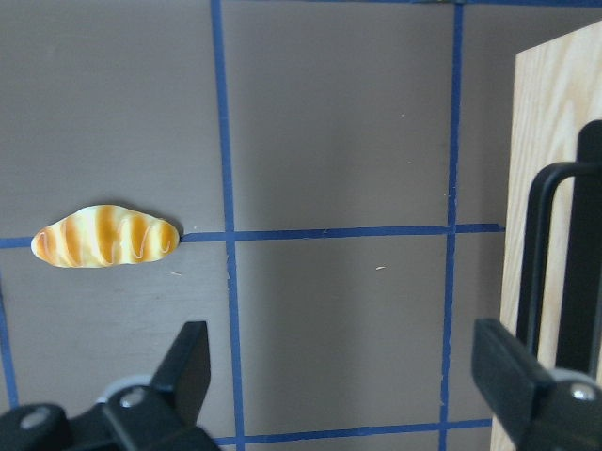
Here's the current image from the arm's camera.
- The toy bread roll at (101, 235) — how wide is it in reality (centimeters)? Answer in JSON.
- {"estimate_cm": 5.9}
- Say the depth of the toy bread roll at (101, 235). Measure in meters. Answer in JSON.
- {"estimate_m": 0.410}
